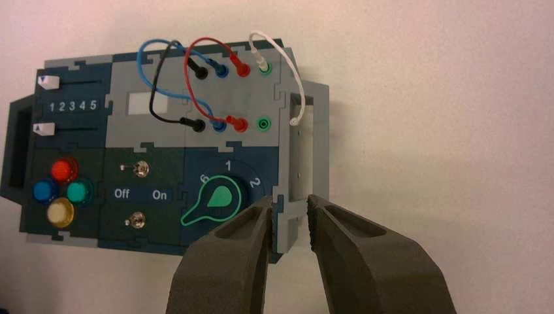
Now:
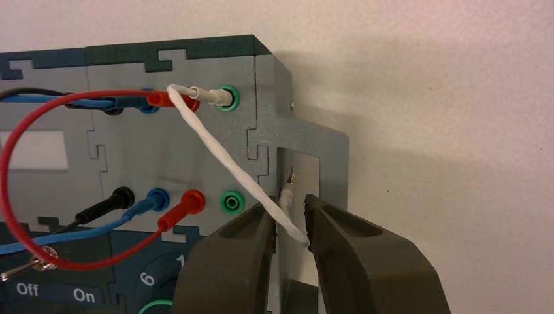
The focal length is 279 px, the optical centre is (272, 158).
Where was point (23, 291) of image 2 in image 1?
[118, 195]
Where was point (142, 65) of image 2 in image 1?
[221, 54]
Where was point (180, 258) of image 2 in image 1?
[228, 163]
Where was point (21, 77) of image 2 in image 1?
[151, 62]
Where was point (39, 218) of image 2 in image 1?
[141, 143]
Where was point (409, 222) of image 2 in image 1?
[379, 173]
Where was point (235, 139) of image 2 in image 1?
[268, 89]
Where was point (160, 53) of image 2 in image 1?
[232, 48]
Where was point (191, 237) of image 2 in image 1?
[237, 148]
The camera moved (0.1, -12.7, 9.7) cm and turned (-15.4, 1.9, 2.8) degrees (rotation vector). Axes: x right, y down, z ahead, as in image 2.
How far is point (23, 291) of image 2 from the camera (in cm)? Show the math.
In image 1: (118, 195)
Lens distortion: small
Corrected for the turn = (118, 195) rotated by (15.4, -1.9, -2.8) degrees = (106, 127)
Parallax in y = 127 − 291 = -164 px
Pixels from centre = 127 − 158 = -31 px
Depth = (focal length × move down − pixels from centre × move ahead) ÷ parallax = (279 × (-12.7) − (-31) × 9.7) ÷ (-164) = (-3543.3 − (-300.7)) ÷ (-164) = -3242.6 ÷ (-164) = 19.8 cm
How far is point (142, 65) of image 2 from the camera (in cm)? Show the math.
In image 1: (221, 54)
Lens distortion: small
Corrected for the turn = (221, 54) rotated by (15.4, -1.9, -2.8) degrees = (195, -41)
Parallax in y = -41 − 65 = -106 px
Pixels from centre = -41 − 158 = -199 px
Depth = (focal length × move down − pixels from centre × move ahead) ÷ parallax = (279 × (-12.7) − (-199) × 9.7) ÷ (-106) = (-3543.3 − (-1930.3)) ÷ (-106) = -1613 ÷ (-106) = 15.2 cm
